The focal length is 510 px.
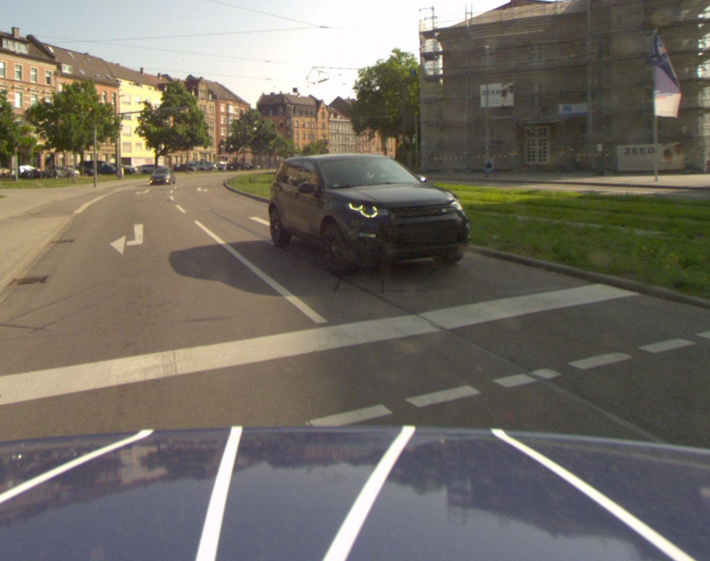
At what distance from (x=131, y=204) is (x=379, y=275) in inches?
649

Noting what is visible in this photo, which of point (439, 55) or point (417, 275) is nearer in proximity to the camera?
point (417, 275)

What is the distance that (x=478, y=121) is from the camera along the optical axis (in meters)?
44.2

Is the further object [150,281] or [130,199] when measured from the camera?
[130,199]

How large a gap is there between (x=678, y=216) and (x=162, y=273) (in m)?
12.2

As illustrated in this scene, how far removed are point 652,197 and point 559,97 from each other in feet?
83.3

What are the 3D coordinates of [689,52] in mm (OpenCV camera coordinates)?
(22532, -16015, 38867)

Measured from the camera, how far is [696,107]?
40932 mm

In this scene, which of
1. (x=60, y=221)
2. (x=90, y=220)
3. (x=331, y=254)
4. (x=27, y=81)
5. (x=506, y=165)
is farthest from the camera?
(x=27, y=81)

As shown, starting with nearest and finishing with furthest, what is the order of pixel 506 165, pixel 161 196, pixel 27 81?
pixel 161 196
pixel 506 165
pixel 27 81

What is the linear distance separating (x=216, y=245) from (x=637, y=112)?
39.4 metres

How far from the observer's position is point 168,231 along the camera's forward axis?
41.2ft

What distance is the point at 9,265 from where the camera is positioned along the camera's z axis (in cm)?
771

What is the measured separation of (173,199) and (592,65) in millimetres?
33502

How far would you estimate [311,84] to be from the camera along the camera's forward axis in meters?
25.6

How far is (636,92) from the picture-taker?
41.4m

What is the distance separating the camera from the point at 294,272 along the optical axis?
7979mm

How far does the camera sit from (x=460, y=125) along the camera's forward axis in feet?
151

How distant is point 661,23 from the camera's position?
3999 cm

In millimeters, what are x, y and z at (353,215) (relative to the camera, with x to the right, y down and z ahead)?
(-56, -828, 6642)

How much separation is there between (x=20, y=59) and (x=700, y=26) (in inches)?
2692

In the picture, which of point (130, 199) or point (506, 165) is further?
point (506, 165)

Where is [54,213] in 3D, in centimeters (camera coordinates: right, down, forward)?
(-1144, -232, 1743)
